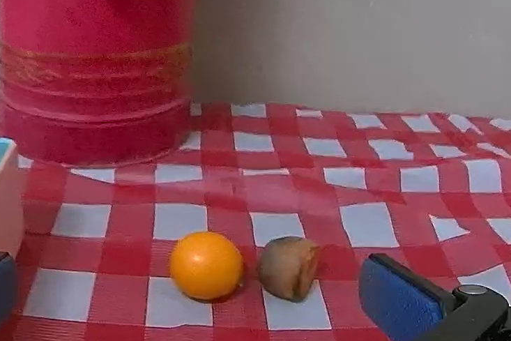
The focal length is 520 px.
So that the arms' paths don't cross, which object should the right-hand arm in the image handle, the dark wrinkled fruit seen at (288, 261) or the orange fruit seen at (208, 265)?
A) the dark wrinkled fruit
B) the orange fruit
A

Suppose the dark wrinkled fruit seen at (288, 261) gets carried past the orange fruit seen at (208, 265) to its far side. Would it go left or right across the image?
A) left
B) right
A

